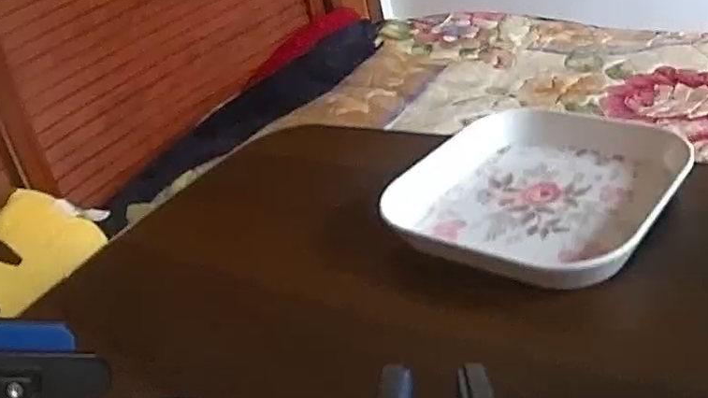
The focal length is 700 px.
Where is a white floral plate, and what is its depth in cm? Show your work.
Pixel: (529, 193)
Opposite edges: (397, 178), (659, 214)
Size in the image = sqrt((659 - 397)**2 + (214 - 178)**2) = 264 px
Actual size ~ 14.6 cm
Depth = focal length * actual size / size in the image = 700 * 14.6 / 264 = 38.7 cm
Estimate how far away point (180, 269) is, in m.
0.395
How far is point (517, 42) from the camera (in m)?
1.320
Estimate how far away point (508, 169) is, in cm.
41.6
